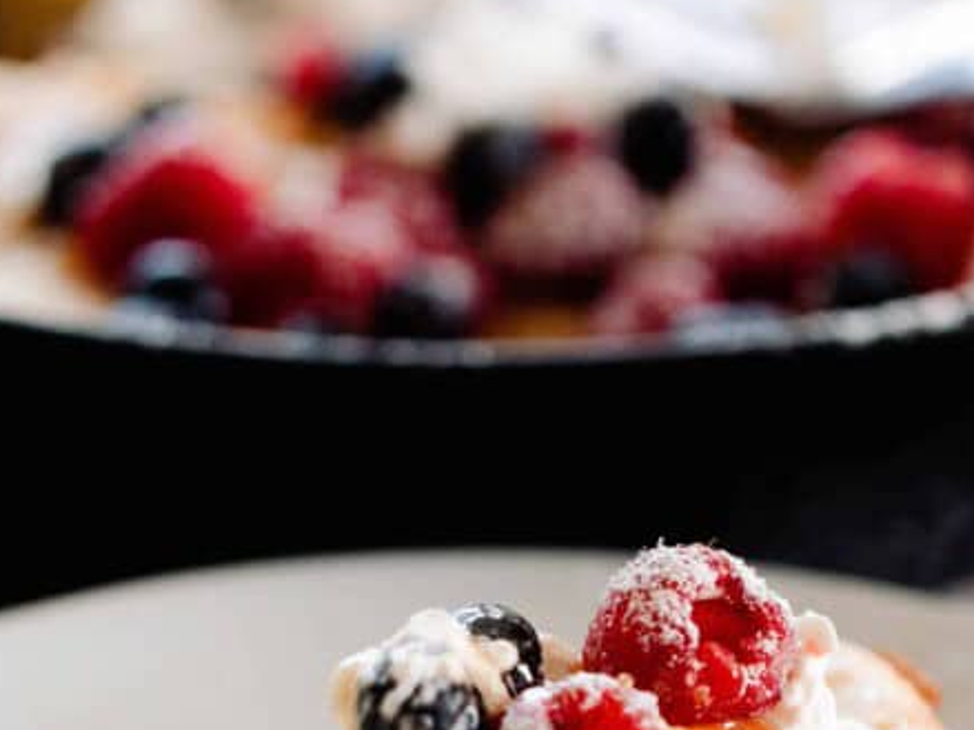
What's the actual width across the raspberry at (693, 635)?
0.8 inches
From the camera, how far is the raspberry at (693, 635)?
14.6 inches
